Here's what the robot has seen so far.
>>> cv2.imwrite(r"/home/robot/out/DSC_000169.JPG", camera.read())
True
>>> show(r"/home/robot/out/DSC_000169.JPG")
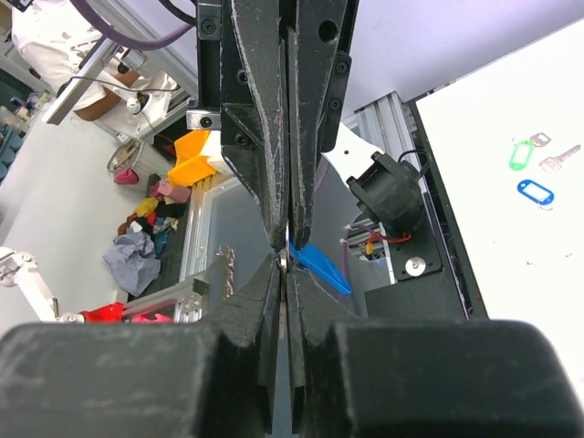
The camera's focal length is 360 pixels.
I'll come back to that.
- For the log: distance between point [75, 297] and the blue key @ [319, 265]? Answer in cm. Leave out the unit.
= 240.1
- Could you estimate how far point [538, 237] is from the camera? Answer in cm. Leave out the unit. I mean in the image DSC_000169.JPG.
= 45.6
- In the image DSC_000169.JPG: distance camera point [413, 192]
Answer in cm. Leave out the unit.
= 46.8
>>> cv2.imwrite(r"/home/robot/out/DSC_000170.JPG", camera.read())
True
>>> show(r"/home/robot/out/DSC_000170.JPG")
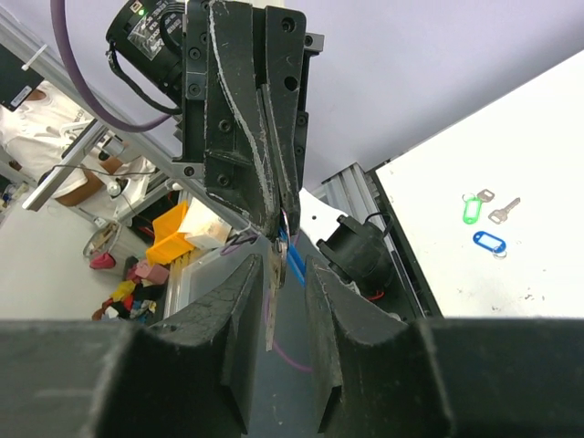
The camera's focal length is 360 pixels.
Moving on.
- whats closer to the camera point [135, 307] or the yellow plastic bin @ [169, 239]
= yellow plastic bin @ [169, 239]
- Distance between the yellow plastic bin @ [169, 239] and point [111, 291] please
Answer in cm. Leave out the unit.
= 203.0
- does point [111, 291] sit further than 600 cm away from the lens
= nope
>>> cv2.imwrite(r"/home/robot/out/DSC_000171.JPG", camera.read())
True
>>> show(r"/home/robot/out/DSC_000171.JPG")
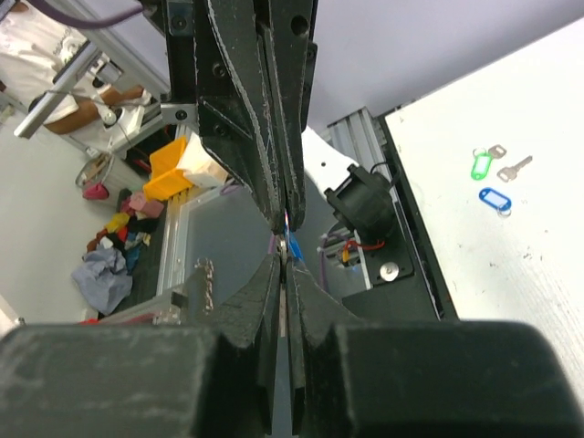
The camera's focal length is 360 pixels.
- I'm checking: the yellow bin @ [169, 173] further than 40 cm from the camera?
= yep
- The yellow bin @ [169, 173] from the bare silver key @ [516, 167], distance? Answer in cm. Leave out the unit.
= 76.3
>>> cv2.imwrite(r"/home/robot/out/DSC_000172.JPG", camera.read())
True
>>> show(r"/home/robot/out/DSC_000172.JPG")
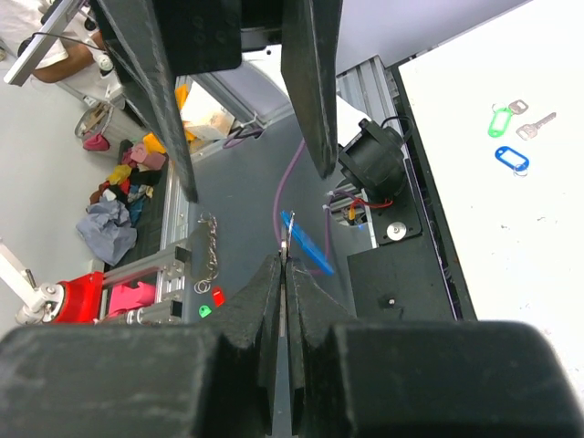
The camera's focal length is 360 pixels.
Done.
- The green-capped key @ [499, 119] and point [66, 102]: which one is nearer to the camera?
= green-capped key @ [499, 119]
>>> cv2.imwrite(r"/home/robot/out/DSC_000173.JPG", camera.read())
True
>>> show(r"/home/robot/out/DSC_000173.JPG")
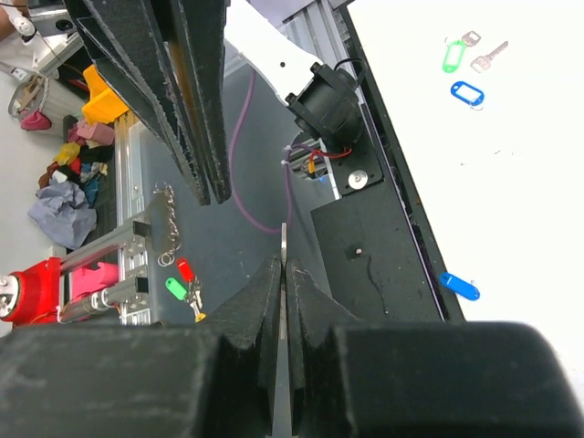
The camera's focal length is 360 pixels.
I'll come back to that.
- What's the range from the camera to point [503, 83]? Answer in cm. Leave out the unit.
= 46.9
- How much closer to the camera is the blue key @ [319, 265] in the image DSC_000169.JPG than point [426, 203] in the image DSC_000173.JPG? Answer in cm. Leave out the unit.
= 33.1
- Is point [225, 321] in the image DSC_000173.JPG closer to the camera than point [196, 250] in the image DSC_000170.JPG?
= yep
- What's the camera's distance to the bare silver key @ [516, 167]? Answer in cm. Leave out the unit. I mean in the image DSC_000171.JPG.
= 53.3
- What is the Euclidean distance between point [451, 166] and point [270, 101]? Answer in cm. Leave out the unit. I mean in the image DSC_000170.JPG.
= 56.5
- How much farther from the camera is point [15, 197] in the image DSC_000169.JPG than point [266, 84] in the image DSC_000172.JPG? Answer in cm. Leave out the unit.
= 132.6
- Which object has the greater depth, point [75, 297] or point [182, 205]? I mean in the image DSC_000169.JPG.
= point [182, 205]
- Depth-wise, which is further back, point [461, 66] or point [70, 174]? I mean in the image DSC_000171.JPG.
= point [70, 174]
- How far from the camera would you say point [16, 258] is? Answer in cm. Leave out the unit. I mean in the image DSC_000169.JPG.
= 76.5
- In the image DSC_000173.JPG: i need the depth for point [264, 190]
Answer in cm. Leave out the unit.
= 62.2
